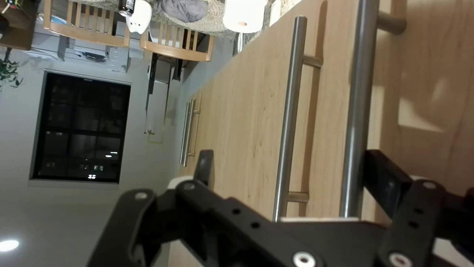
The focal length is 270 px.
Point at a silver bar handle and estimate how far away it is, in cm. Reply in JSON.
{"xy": [185, 132], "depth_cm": 89.5}
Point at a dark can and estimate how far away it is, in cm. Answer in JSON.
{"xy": [127, 11], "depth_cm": 118.1}
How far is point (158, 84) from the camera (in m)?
4.53
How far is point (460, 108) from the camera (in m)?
0.14
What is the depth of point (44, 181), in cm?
422.0
